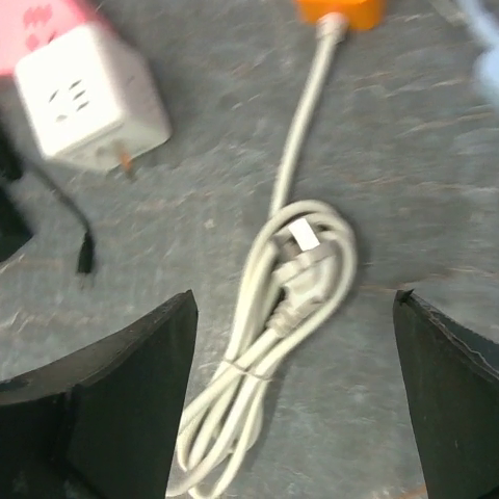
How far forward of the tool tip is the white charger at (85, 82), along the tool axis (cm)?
13.5 cm
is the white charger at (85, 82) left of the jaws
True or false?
True
